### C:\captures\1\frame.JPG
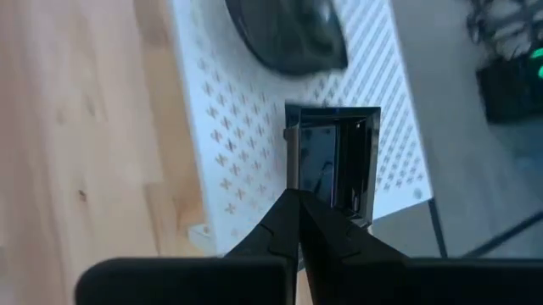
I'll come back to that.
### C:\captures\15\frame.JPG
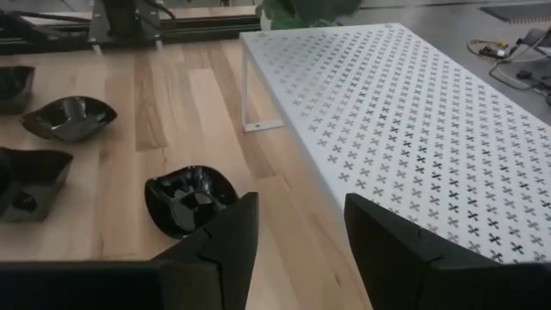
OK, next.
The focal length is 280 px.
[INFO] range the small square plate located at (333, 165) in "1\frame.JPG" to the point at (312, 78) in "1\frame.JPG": 7.2 centimeters
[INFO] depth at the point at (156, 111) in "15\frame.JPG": 41.6 centimeters
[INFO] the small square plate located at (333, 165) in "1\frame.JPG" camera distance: 21.4 centimeters
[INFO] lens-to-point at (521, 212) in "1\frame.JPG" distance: 215.0 centimeters
